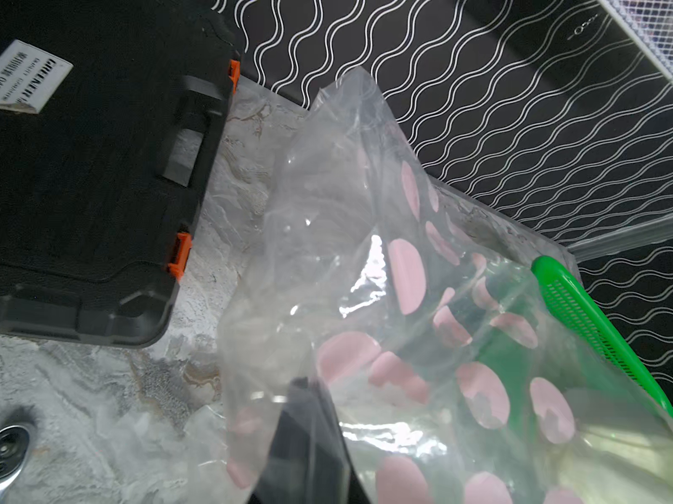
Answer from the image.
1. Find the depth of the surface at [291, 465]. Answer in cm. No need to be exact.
Around 6 centimeters.
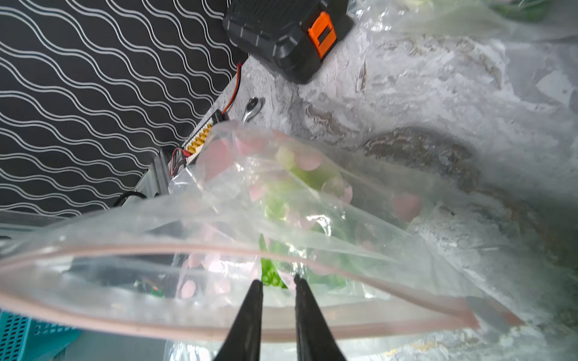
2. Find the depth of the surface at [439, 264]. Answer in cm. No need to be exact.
Around 20 centimeters.
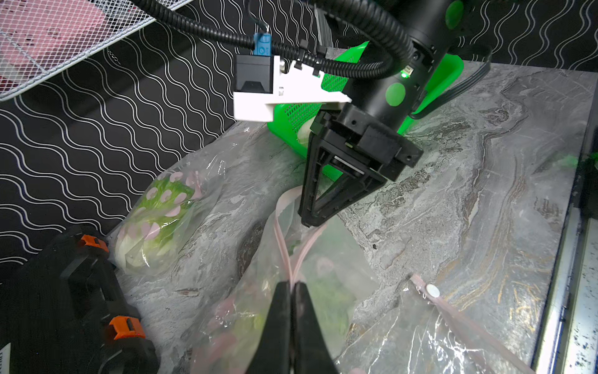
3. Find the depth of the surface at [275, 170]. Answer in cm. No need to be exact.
Around 50 centimeters.
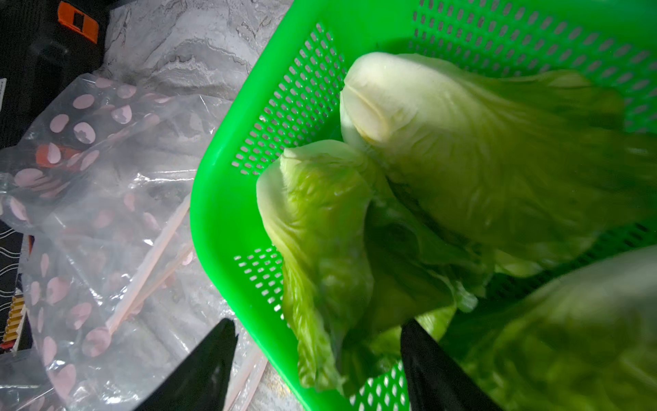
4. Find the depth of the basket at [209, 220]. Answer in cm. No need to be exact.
Around 18 centimeters.
